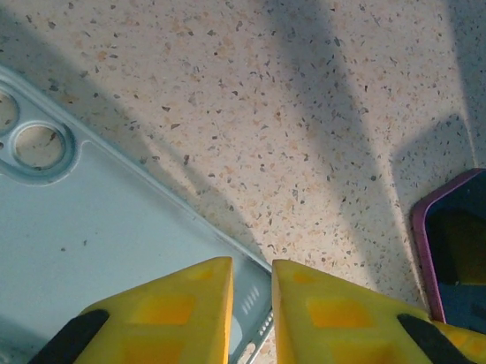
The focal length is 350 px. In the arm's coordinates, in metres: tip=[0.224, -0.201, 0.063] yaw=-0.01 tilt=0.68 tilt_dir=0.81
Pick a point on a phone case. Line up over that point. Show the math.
Phone case: at (98, 241)
Spot straight below the gripper: (190, 235)
Offset right in the image ≈ -0.034 m
Offset up in the image ≈ 0.001 m
Image right, in the arm's axes = (cos(yaw), sin(yaw)) = (cos(-0.01), sin(-0.01)) = (1.000, -0.010)
Image up, in the arm's axes = (-sin(yaw), cos(yaw)) = (0.010, 1.000)
Move = offset right * image right + offset up * image up = -0.034 * (1.000, -0.010) + 0.001 * (0.010, 1.000) = (-0.034, 0.001) m
Goal = tip + move = (0.224, -0.201) + (-0.034, 0.001) = (0.190, -0.200) m
Distance to move = sqrt((-0.034)^2 + 0.001^2) = 0.034 m
Already lined up (within 0.02 m)? 0.034 >= 0.02, so no
